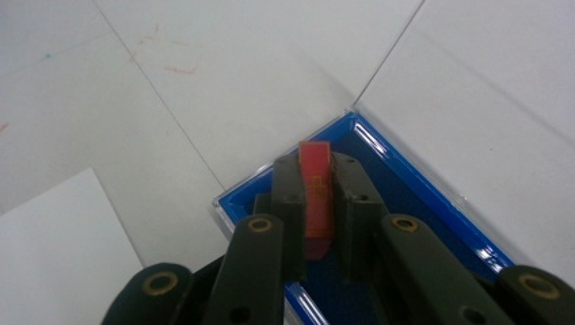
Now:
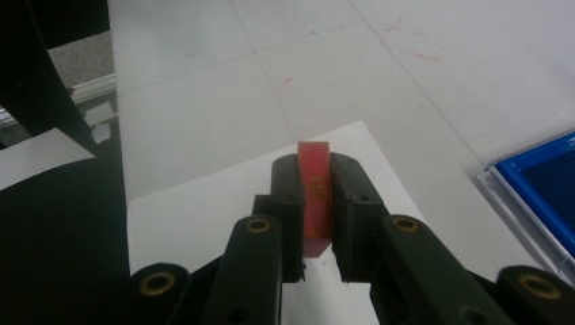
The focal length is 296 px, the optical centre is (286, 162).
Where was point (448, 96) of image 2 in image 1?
[199, 116]
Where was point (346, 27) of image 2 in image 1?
[91, 44]
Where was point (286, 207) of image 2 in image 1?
on the gripper
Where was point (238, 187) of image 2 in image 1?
out of view
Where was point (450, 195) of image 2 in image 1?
[188, 243]
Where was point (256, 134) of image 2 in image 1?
out of view
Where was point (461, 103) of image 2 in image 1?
[213, 122]
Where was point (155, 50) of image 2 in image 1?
out of view
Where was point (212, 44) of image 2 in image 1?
out of view
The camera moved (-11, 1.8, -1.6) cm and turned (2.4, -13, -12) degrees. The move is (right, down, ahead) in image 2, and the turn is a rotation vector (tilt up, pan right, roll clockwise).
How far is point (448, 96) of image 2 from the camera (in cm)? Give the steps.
Same point in image 1: (199, 116)
Lens distortion: small
Without the rotation = (199, 116) rotated by (-2.4, 13, 12) degrees = (278, 120)
Shift in x = 278 - 448 = -170 px
Pixels from centre = 278 - 286 = -8 px
Depth = (focal length × move right - pixels from centre × move ahead) / shift = (296 × (-11) - (-8) × (-1.6)) / (-170) = (-3256 - 12.8) / (-170) = -3268.8 / (-170) = 19.2 cm
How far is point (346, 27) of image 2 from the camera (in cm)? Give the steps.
Same point in image 1: (91, 44)
Lens distortion: small
Without the rotation = (91, 44) rotated by (-2.4, 13, 12) degrees = (201, 42)
Shift in x = 201 - 346 = -145 px
Pixels from centre = 201 - 286 = -85 px
Depth = (focal length × move right - pixels from centre × move ahead) / shift = (296 × (-11) - (-85) × (-1.6)) / (-145) = (-3256 - 136) / (-145) = -3392 / (-145) = 23.4 cm
